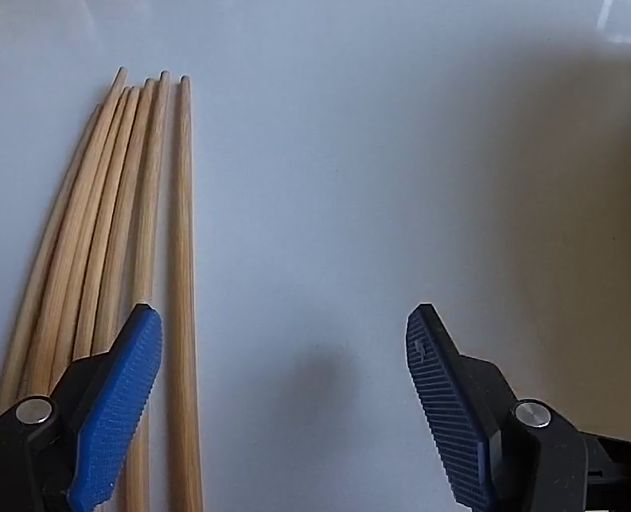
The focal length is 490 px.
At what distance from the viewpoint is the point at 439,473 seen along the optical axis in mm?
125

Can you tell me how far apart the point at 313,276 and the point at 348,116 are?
0.252 ft

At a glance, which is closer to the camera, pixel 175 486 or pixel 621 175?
pixel 175 486

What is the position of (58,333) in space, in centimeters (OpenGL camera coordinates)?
(-8.4, -2.7, -14.4)

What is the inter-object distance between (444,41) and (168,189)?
15.6 centimetres

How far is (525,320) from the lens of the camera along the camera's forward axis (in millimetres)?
147

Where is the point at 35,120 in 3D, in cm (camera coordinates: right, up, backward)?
(-14.1, 6.6, -21.0)

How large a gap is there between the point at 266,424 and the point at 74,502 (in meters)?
0.075

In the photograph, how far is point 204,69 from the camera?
0.724ft

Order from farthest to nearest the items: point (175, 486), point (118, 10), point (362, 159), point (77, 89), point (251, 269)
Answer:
point (118, 10) → point (77, 89) → point (362, 159) → point (251, 269) → point (175, 486)

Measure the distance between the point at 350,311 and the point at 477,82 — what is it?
0.129 meters

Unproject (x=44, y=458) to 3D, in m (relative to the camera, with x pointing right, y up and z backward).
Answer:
(-0.045, -0.036, -0.068)

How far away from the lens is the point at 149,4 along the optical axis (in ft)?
0.862

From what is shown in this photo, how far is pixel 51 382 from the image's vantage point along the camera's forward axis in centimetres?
13.5

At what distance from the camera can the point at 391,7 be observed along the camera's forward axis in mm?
245

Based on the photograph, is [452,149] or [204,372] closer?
[204,372]

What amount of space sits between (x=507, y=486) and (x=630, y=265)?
0.407 feet

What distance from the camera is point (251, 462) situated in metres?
0.129

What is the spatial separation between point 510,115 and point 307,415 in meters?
0.150

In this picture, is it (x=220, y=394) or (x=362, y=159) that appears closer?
(x=220, y=394)

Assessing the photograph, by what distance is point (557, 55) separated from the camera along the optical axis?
0.720 feet

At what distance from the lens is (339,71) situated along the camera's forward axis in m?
0.215

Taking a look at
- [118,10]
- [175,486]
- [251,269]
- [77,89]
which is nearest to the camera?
[175,486]
